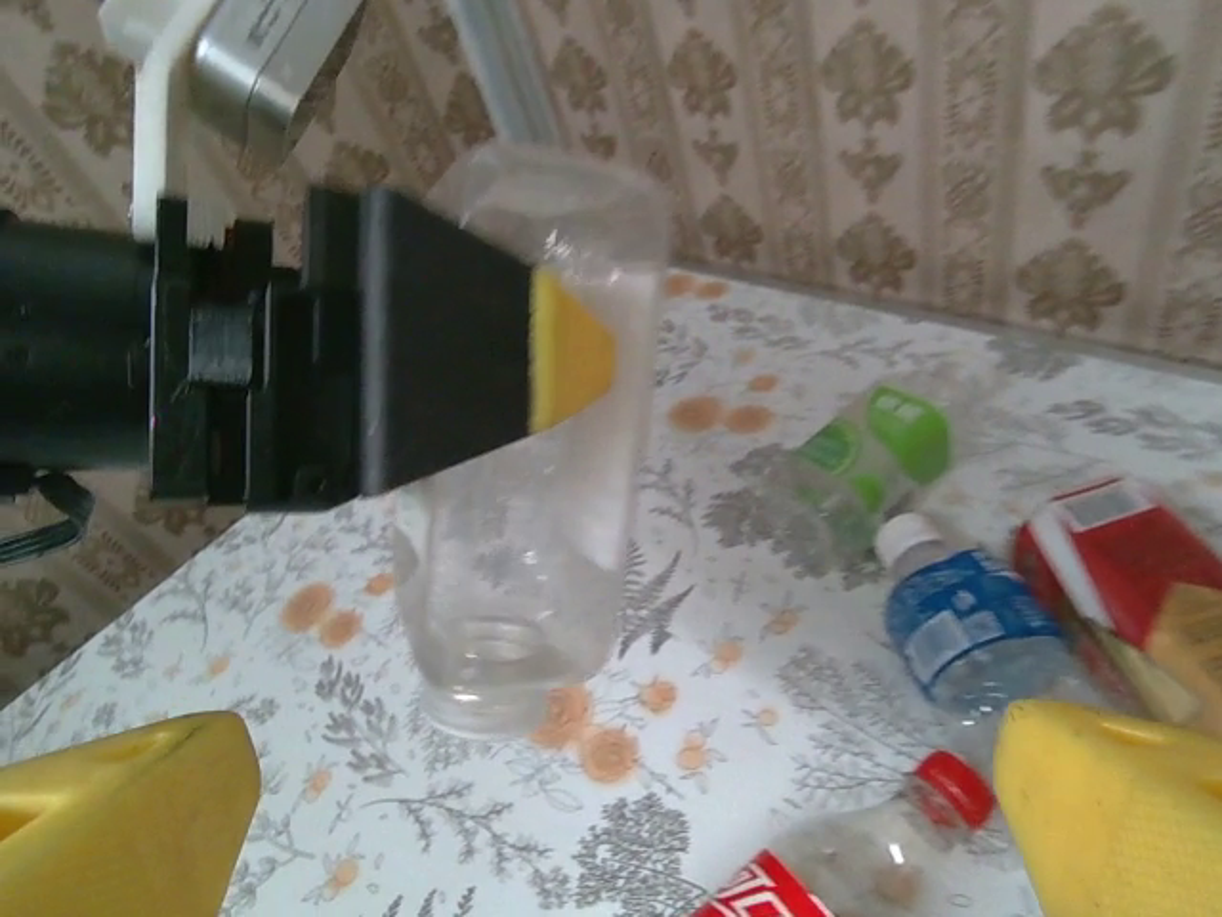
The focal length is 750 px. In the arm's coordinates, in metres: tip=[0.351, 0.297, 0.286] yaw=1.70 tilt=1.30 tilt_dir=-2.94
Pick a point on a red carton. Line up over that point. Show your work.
Red carton: at (1117, 554)
Spot straight below the gripper: below the image
Gap right in the image ≈ 0.163 m
Gap up in the image ≈ 0.156 m
Image right, in the arm's axes = (cos(yaw), sin(yaw)) = (cos(1.70), sin(1.70)) = (-0.129, 0.992)
Image up, in the arm's axes = (-sin(yaw), cos(yaw)) = (-0.992, -0.129)
Move = gap right · image right + gap up · image up = 0.163 · (-0.129, 0.992) + 0.156 · (-0.992, -0.129) = (-0.176, 0.142) m
New position = tip + move = (0.351, 0.297) + (-0.176, 0.142) = (0.175, 0.439) m
Length of the move = √((-0.176)² + 0.142²) = 0.226 m
Lined up to begin with (within 0.02 m)? 0.226 ≥ 0.02, so no
